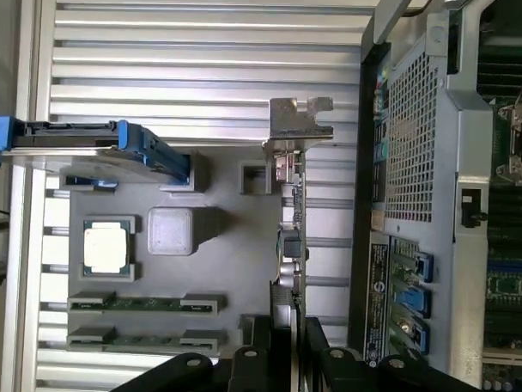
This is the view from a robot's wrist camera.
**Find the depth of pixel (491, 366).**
30.3 centimetres

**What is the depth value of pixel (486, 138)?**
16.7 centimetres

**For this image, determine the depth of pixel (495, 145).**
31.4 centimetres

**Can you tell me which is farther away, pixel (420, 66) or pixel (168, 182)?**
pixel (168, 182)

